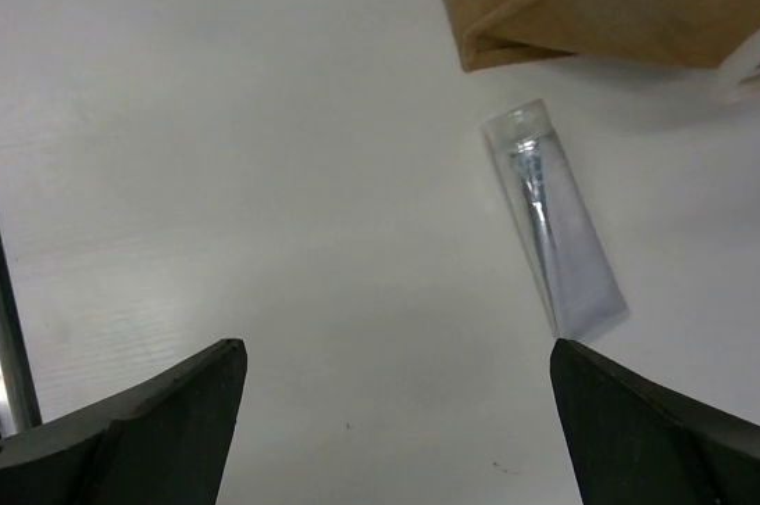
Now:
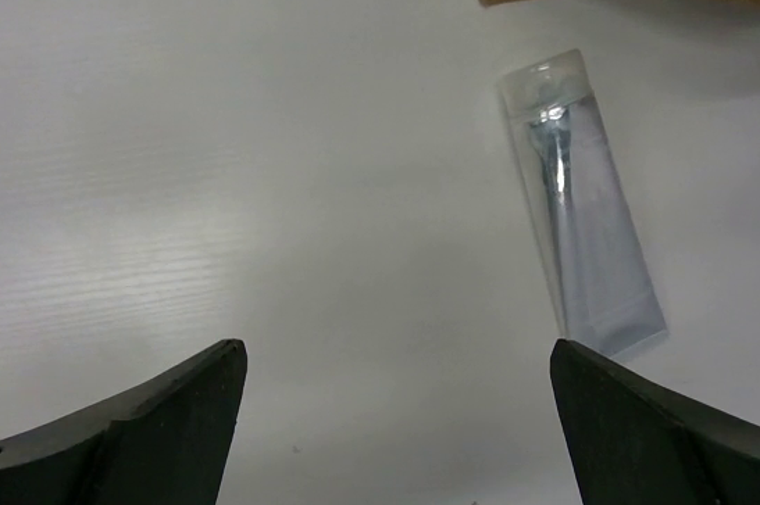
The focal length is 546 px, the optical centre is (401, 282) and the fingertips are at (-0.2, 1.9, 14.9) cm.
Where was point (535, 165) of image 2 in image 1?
[517, 184]
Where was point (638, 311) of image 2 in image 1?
[604, 296]
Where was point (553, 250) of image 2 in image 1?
[536, 248]
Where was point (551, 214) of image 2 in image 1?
[532, 221]
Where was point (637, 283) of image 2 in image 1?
[602, 274]
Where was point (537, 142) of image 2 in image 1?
[517, 167]
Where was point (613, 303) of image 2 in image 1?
[585, 290]
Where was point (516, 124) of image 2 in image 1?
[499, 155]
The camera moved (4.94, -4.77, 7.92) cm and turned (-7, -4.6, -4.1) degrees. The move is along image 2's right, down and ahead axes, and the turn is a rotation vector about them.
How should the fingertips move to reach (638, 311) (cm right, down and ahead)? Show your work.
In image 1: (604, 296)
Lens distortion: small
Without the rotation = (604, 296) rotated by (7, 4.6, 4.1) degrees = (657, 245)
Parallax in y = 245 - 311 = -66 px
Pixels from centre = 245 - 282 = -37 px
Depth = (focal length · move down - pixels from centre · move ahead) / parallax = (546 · (-4.77) - (-37) · 7.92) / (-66) = (-2604.42 - (-293.04)) / (-66) = -2311.38 / (-66) = 35.0 cm
Right of the camera = (x - centre x) · depth / focal length = (638 - 401) · 35.0 / 546 = 15.2 cm
Down from the camera = (y - centre y) · depth / focal length = (311 - 282) · 35.0 / 546 = 1.9 cm
Offset = (right, down, depth) - fingertips = (15.2, 1.9, 35.0) - (-0.2, 1.9, 14.9) = (15.4, 0.0, 20.1) cm
If I closed now, would that point be between the fingertips? no
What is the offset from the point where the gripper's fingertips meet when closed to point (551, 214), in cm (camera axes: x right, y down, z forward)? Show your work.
In image 1: (532, 221)
Lens distortion: small
Without the rotation = (532, 221) rotated by (7, 4.6, 4.1) degrees = (589, 162)
Parallax in y = 162 - 214 = -52 px
Pixels from centre = 162 - 282 = -120 px
Depth = (focal length · move down - pixels from centre · move ahead) / parallax = (546 · (-4.77) - (-120) · 7.92) / (-52) = (-2604.42 - (-950.4)) / (-52) = -1654.02 / (-52) = 31.8 cm
Right of the camera = (x - centre x) · depth / focal length = (551 - 401) · 31.8 / 546 = 8.7 cm
Down from the camera = (y - centre y) · depth / focal length = (214 - 282) · 31.8 / 546 = -4.0 cm
Offset = (right, down, depth) - fingertips = (8.7, -4.0, 31.8) - (-0.2, 1.9, 14.9) = (8.9, -5.9, 16.9) cm
If I closed now, would that point be between the fingertips? no
